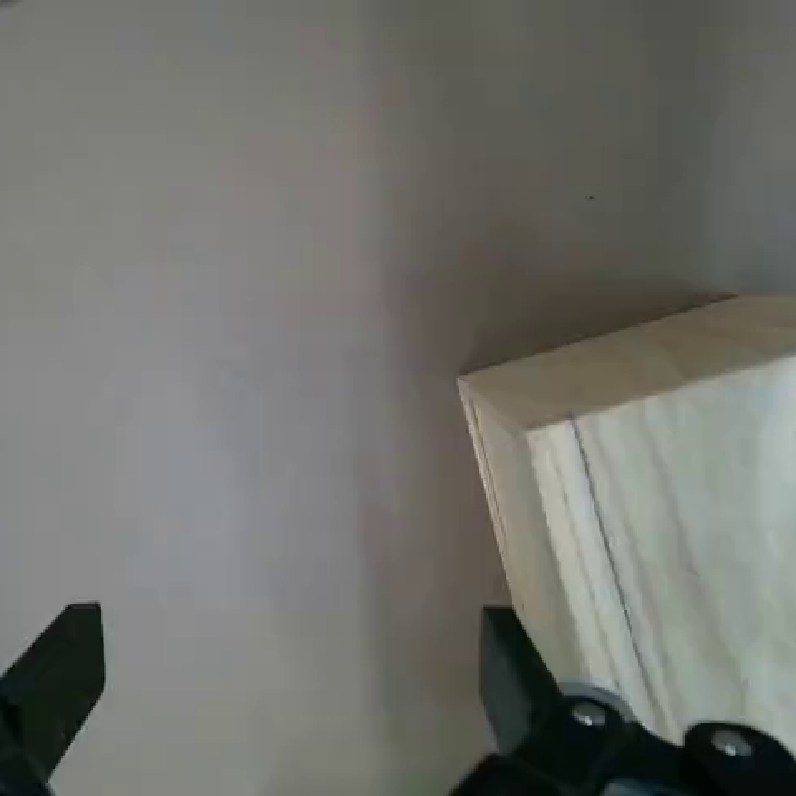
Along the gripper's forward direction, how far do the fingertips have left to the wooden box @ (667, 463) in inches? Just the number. 9
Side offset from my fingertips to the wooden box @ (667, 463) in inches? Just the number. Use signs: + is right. +8
